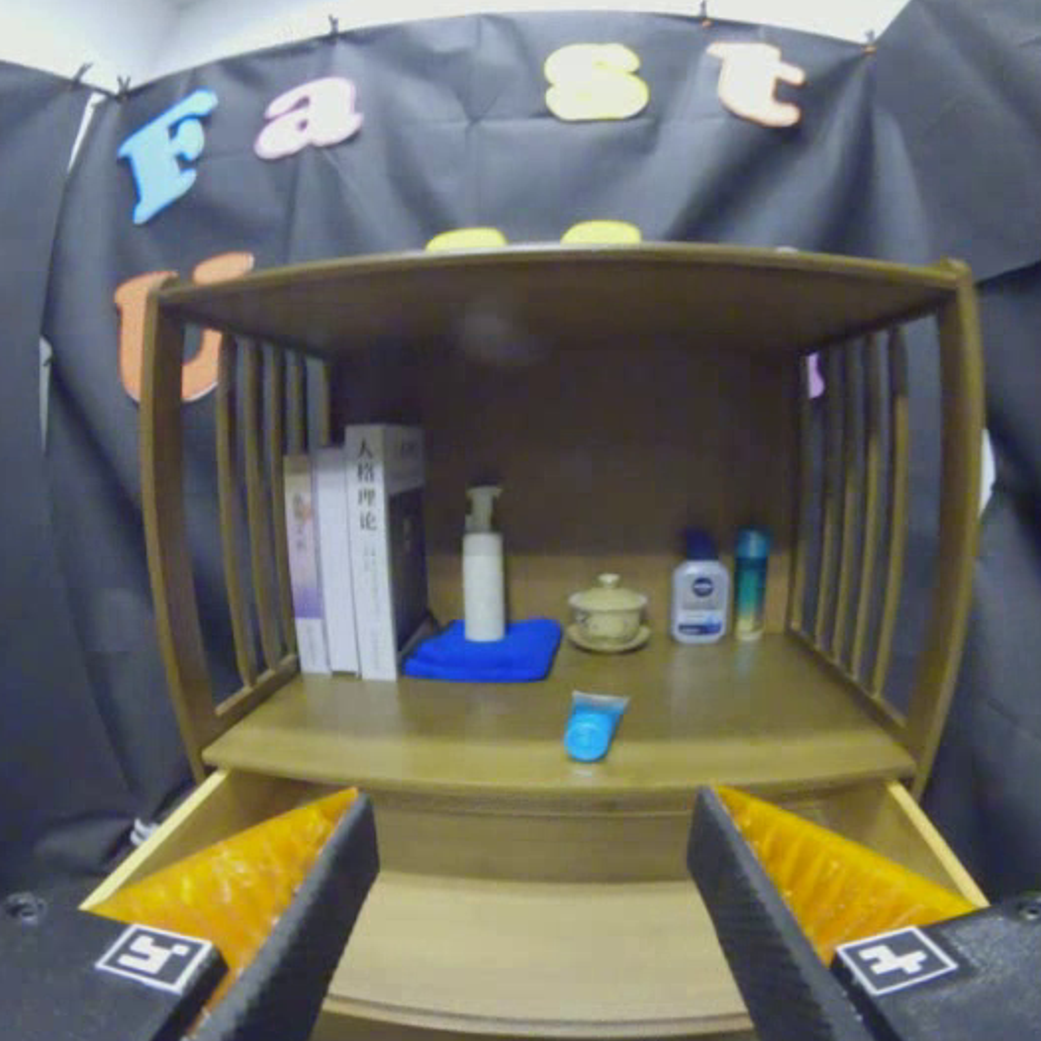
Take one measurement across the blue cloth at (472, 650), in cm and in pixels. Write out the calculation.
True size ~ 14.2 cm
Edge pixels: (414, 650), (557, 650)
Apparent size = 557 - 414 = 143 px
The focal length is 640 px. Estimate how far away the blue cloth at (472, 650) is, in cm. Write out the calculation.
Distance = focal length * true size / apparent size = 640 * 14.2 / 143 = 63.6 cm
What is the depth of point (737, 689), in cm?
55.6
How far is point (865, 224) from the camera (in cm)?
90.2
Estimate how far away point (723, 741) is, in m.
0.455
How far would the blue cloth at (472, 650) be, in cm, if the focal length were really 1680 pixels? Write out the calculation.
Distance = focal length * true size / apparent size = 1680 * 14.2 / 143 = 166.8 cm
